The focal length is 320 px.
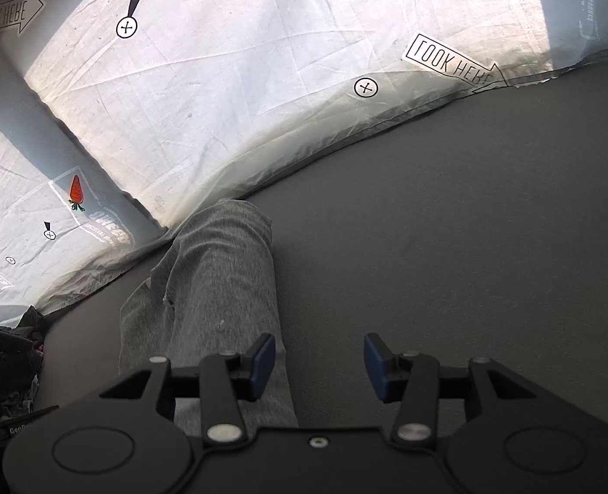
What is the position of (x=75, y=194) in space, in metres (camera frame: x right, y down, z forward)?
(-0.362, -0.085, 0.416)

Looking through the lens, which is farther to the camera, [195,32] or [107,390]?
[195,32]

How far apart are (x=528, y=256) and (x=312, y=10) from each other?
32.8 centimetres

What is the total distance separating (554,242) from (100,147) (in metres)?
0.508

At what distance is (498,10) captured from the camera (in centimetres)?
26.8

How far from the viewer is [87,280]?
1.853 ft

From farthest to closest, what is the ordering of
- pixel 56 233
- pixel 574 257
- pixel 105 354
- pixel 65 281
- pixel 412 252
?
1. pixel 65 281
2. pixel 56 233
3. pixel 105 354
4. pixel 412 252
5. pixel 574 257

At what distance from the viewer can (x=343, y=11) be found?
11.86 inches

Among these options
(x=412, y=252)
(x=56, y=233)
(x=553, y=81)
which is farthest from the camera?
(x=56, y=233)

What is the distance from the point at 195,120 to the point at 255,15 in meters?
0.146

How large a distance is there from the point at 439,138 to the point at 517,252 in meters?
0.172

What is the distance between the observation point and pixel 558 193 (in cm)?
19.6

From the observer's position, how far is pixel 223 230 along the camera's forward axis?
0.795 feet

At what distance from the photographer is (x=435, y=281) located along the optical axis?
21.2 cm

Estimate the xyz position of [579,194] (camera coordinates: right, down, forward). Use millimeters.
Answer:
(215, -45, 184)

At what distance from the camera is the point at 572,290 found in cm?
15.3

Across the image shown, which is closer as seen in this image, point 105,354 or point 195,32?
point 195,32

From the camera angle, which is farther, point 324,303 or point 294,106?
point 294,106

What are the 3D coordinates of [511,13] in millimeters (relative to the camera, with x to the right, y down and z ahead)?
(253, -301, 265)

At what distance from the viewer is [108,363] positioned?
372 millimetres

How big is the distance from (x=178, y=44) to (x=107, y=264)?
418 mm

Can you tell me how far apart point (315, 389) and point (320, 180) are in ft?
0.781

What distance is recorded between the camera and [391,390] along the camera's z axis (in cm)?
8.7
